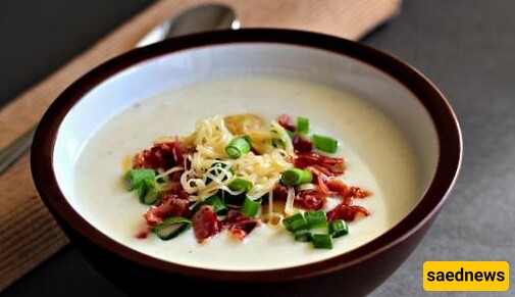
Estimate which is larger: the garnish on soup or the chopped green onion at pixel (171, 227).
The garnish on soup
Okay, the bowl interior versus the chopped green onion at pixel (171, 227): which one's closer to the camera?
The chopped green onion
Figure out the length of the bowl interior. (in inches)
5.5 inches
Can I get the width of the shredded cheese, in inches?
1.5 inches
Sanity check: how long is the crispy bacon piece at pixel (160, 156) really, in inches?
0.7 inches
